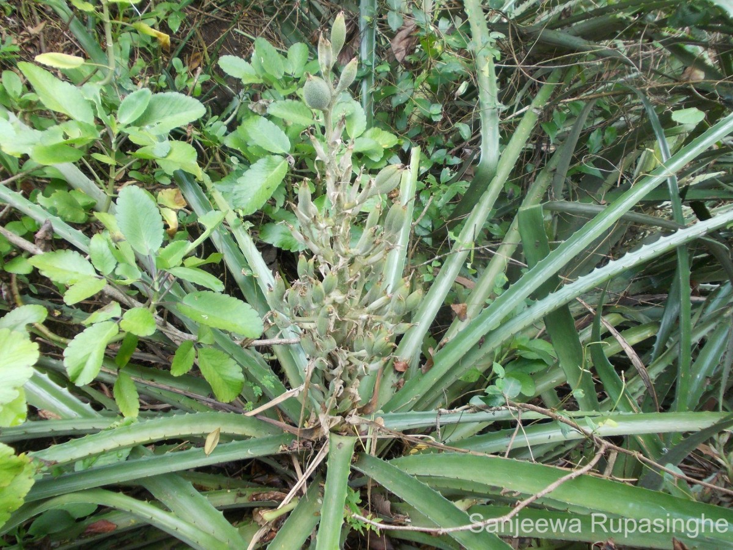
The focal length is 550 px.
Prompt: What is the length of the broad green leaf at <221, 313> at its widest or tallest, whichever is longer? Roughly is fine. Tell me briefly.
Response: Probably 9 centimetres.

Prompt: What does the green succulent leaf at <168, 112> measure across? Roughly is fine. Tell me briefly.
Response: About 5 centimetres across.

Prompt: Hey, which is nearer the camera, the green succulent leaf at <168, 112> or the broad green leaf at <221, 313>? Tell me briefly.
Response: The broad green leaf is in front.

